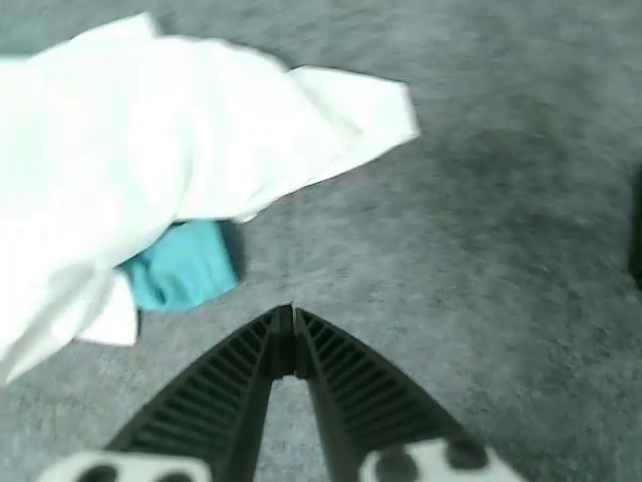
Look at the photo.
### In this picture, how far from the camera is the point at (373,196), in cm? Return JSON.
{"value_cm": 25.0}

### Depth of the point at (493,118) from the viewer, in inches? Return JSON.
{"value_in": 9.6}

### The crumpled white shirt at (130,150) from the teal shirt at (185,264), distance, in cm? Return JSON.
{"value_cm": 6.4}

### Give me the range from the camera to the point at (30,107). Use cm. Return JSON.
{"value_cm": 21.6}

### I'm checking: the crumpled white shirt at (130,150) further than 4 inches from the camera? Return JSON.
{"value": true}

